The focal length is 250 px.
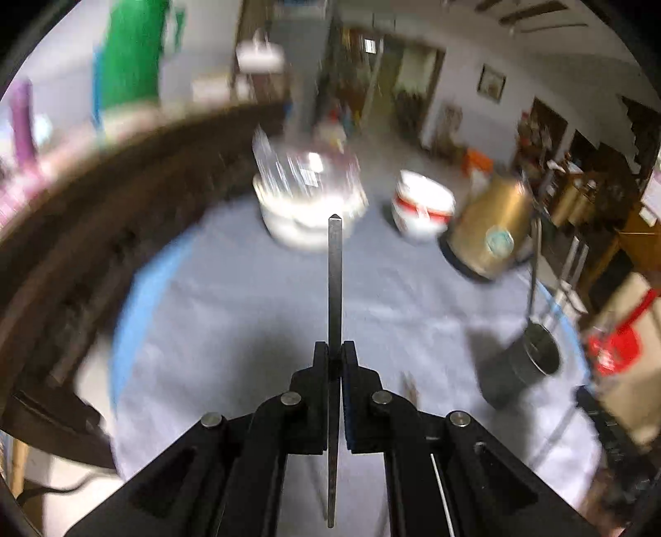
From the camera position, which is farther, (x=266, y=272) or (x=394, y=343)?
(x=266, y=272)

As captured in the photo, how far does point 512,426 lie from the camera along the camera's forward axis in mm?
240

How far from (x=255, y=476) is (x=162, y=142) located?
40.1 cm

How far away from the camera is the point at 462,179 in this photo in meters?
3.161

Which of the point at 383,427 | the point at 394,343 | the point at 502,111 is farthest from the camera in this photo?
the point at 502,111

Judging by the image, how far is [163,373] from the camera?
0.230 metres

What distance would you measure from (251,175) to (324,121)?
3.115 metres

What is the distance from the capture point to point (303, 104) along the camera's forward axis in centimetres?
202.5

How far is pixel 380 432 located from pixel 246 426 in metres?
0.041

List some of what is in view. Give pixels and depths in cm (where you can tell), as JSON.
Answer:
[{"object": "dark wooden rail", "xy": [103, 207]}, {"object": "white-and-red cup", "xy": [422, 211], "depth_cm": 42.6}, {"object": "thin dark utensil", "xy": [334, 285]}, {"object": "grey cloth", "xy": [231, 322], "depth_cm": 29.9}]

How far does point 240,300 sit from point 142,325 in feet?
0.466

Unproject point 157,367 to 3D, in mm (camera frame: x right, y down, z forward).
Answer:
(-199, 97, 231)

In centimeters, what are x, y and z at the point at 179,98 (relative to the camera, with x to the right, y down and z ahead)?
(-97.2, -119.4, 108.3)

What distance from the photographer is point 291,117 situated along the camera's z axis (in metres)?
1.782

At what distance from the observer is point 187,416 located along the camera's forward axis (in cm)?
20.5

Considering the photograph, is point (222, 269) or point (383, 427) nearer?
point (383, 427)

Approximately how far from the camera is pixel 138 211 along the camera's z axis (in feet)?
0.900

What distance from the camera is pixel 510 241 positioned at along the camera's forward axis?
0.374 m
